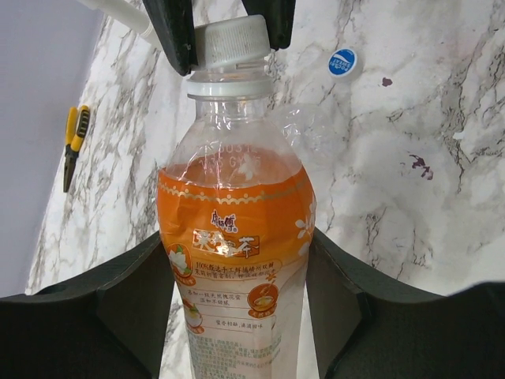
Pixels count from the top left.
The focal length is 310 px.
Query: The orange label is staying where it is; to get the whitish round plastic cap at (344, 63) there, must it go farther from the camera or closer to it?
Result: closer
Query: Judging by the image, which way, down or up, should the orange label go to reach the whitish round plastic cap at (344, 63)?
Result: up
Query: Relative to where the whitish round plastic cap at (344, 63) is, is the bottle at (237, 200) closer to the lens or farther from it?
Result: closer
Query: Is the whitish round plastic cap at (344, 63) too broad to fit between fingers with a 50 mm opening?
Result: no
